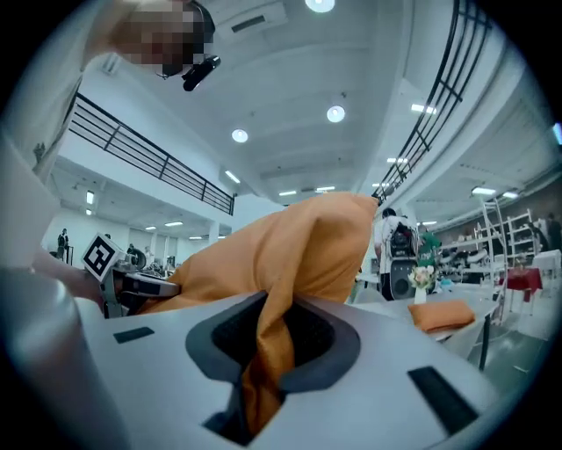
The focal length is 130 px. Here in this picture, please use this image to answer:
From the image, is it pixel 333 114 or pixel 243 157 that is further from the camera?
pixel 243 157

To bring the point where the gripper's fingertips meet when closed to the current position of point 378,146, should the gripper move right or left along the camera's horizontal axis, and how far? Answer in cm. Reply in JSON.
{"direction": "right", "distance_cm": 357.9}

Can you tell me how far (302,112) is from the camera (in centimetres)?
376.5

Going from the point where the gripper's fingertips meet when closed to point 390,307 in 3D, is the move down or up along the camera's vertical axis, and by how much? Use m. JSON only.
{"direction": "down", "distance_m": 0.556}

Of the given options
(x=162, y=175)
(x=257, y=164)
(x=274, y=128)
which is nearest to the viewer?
(x=162, y=175)

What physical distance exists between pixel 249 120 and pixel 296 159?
2878mm

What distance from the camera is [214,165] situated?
16.595 feet

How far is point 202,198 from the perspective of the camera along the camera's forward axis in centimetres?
399.5

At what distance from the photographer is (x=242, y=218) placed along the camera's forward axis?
4.969m

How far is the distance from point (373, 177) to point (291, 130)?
5386mm

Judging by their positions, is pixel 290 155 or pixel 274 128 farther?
pixel 290 155

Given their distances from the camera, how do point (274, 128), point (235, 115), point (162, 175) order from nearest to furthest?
1. point (162, 175)
2. point (235, 115)
3. point (274, 128)

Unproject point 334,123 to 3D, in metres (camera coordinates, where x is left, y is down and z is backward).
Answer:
(-2.121, -3.954, -4.041)

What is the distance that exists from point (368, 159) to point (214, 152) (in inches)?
262.22

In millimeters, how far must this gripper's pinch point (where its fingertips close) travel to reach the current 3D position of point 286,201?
9577

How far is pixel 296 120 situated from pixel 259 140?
1.714m

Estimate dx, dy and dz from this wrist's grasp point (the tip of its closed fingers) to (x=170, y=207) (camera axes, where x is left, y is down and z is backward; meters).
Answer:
(3.062, -0.633, -3.079)

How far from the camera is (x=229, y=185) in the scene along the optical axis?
7.274 meters

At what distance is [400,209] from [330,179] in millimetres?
5175

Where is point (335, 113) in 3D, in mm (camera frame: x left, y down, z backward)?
(-1604, -3217, -2889)

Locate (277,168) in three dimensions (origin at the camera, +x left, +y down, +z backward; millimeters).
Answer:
(4, -3188, -6730)

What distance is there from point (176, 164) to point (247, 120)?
290.2 cm

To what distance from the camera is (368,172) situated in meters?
5.162

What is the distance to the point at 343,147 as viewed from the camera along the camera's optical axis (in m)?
5.074

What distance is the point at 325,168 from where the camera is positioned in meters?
6.588

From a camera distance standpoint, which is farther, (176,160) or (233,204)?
(233,204)

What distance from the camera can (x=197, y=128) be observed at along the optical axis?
3.880 metres
